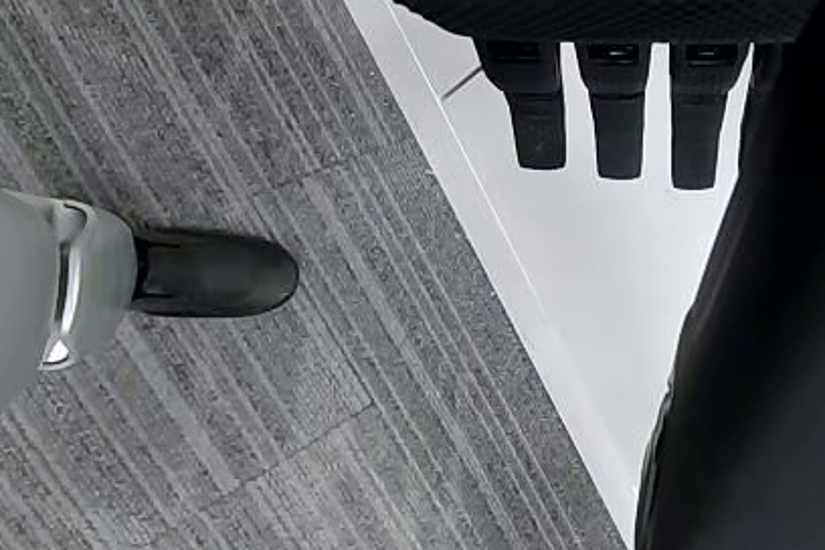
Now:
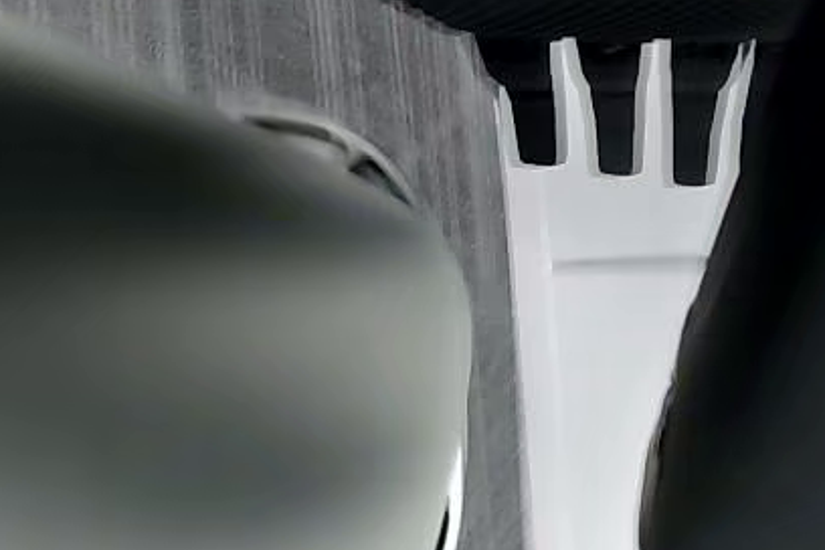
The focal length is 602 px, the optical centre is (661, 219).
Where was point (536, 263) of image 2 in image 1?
[428, 100]
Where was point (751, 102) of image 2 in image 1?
on the gripper
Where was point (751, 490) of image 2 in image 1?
on the gripper
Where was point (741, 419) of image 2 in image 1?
on the gripper
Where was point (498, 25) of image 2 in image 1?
on the gripper
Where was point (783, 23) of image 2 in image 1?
on the gripper
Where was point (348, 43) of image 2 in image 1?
out of view
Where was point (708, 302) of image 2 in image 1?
on the gripper
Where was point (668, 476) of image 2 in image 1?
on the gripper
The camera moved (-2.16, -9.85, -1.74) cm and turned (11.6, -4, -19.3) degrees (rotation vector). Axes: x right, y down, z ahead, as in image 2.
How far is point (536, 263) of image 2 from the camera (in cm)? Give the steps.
In image 1: (428, 100)
Lens distortion: small
Corrected for the turn = (428, 100) rotated by (-11.6, 4, 19.3) degrees = (510, 163)
Shift in y = 163 − 263 = -100 px
Pixels from centre = 163 − 219 = -56 px
Depth = (focal length × move down − pixels from centre × move ahead) ÷ shift = (602 × (-9.85) − (-56) × (-1.74)) ÷ (-100) = (-5929.7 − 97.44) ÷ (-100) = -6027.14 ÷ (-100) = 60.3 cm
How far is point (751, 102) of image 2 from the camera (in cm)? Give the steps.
In image 1: it moves with the camera, so can't triangulate
Estimated depth ≈ 5.0 cm
